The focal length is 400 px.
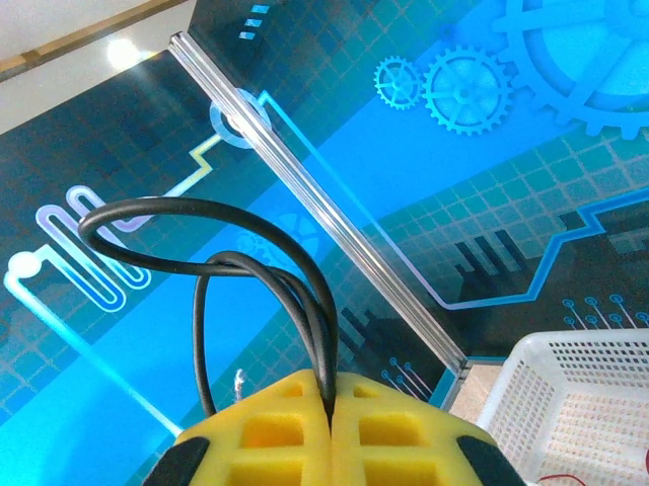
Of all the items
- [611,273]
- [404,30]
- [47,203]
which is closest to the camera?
[404,30]

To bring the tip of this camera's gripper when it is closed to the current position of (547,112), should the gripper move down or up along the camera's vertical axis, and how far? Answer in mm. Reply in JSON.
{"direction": "up", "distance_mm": 202}

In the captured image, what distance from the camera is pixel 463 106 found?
55.0cm

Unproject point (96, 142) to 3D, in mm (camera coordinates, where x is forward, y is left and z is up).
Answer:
(684, 398, 183)

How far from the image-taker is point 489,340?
86.1cm

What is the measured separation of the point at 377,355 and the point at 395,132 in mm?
483

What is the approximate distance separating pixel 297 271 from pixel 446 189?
33.8 cm

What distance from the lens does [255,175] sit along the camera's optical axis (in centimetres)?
82.0

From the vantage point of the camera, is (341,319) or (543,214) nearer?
(543,214)

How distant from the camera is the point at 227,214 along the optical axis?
0.289 ft

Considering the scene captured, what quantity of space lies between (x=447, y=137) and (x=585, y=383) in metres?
0.463

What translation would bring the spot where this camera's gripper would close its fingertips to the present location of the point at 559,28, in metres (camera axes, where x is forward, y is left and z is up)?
(0.333, -0.252, 0.272)

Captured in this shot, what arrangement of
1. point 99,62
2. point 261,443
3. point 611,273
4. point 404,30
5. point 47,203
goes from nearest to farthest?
1. point 261,443
2. point 404,30
3. point 611,273
4. point 47,203
5. point 99,62

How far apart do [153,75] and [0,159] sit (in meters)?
0.300

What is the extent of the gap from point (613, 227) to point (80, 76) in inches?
34.75

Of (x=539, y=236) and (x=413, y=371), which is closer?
(x=539, y=236)

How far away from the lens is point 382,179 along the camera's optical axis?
0.734 m

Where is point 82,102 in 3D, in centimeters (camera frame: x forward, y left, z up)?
(68.5, 42.5, 25.2)

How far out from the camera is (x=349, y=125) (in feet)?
2.283

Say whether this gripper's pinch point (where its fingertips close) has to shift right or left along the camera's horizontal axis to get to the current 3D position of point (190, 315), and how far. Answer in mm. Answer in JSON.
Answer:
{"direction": "left", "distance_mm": 242}

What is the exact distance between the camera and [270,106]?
78.5cm

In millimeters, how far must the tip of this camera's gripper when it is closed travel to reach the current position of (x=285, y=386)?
15

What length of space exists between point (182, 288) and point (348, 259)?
1.177ft

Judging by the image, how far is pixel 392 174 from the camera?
71.3cm

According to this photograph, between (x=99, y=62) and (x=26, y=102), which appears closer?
(x=26, y=102)

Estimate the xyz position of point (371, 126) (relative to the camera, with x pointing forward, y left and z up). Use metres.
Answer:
(0.668, -0.077, 0.204)

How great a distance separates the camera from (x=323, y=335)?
8.5cm
